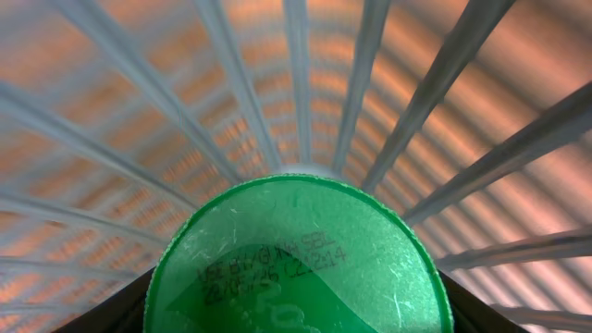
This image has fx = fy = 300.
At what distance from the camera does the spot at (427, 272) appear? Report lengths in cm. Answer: About 6.2 cm.
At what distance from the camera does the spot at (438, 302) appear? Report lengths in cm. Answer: Approximately 6.1 cm.
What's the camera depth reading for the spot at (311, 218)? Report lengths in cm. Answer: Close to 5.0 cm.
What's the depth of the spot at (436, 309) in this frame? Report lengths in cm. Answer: It's 6.0 cm away.
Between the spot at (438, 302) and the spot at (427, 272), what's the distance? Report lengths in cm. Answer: 0.6 cm or so.
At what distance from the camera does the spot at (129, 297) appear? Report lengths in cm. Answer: It's about 6.6 cm away.
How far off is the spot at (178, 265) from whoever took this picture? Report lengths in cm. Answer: Around 6.3 cm.
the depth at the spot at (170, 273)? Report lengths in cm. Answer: Looks like 6.3 cm.
